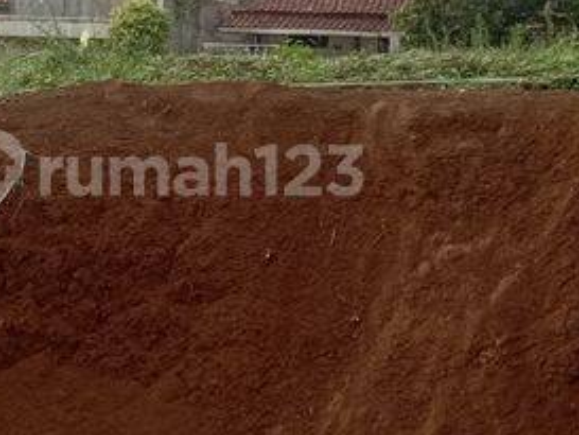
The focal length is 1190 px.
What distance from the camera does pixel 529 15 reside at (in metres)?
15.6

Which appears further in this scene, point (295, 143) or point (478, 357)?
point (295, 143)

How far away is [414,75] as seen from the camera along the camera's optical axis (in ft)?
23.3

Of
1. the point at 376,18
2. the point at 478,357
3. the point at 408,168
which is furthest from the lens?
the point at 376,18

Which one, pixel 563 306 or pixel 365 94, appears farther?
pixel 365 94

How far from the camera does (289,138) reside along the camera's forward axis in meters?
5.66

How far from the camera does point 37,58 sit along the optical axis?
8469 millimetres

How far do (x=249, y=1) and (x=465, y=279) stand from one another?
18441mm

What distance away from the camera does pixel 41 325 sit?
5.24 meters

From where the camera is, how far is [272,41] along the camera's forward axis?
69.2ft

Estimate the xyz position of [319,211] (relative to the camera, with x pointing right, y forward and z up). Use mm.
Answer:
(130, 5404, 30)

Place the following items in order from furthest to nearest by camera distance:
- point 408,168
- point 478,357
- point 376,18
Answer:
1. point 376,18
2. point 408,168
3. point 478,357

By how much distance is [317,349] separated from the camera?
4.94 m

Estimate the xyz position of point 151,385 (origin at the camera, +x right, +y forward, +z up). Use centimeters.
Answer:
(-58, 498, -70)

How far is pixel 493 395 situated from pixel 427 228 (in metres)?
1.00

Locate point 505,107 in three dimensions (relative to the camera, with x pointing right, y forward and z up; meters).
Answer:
(0.97, 5.51, 0.50)

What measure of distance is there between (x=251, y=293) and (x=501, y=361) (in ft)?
3.91

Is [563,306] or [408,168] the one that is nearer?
[563,306]

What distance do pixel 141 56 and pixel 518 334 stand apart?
17.8ft

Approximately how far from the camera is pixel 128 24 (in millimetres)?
13827

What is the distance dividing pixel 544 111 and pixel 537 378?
1515mm

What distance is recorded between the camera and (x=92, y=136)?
5.79 m

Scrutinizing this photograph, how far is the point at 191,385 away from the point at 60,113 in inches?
70.4
